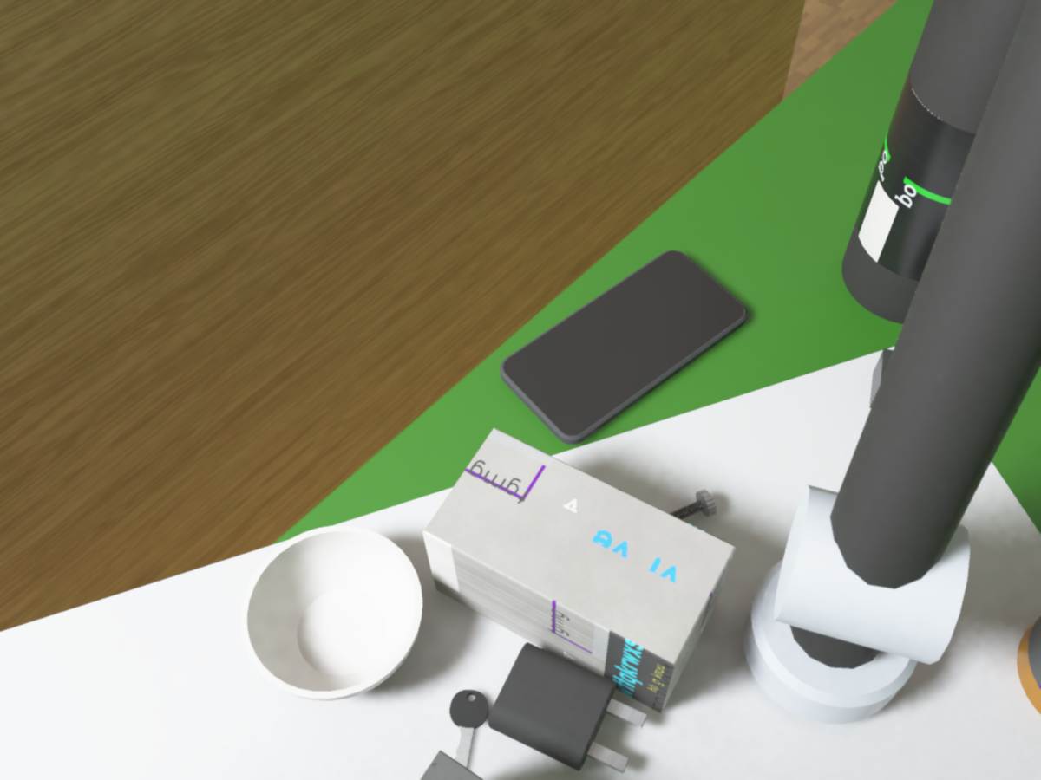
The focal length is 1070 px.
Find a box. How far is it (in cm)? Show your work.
Position in the image: (577, 566)
Edge pixels: (444, 501), (701, 631)
Size in the image = √((701 - 444)² + (631 - 501)²) = 288 px
Actual size ≈ 13.0 cm
Depth = focal length · actual size / size in the image = 1070 · 13.0 / 288 = 48.3 cm
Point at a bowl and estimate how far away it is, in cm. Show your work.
Position in the image: (331, 613)
Edge pixels: (267, 678), (397, 547)
Size in the image = √((397 - 267)² + (678 - 547)²) = 185 px
Actual size ≈ 8.5 cm
Depth = focal length · actual size / size in the image = 1070 · 8.5 / 185 = 49.2 cm
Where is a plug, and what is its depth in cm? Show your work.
Position in the image: (559, 709)
Edge pixels: (549, 757), (591, 671)
Size in the image = √((591 - 549)² + (757 - 671)²) = 96 px
Actual size ≈ 4.3 cm
Depth = focal length · actual size / size in the image = 1070 · 4.3 / 96 = 47.9 cm
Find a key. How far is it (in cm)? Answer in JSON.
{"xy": [468, 719], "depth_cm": 51.2}
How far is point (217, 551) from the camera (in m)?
1.185
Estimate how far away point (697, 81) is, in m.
1.393
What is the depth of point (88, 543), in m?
1.004
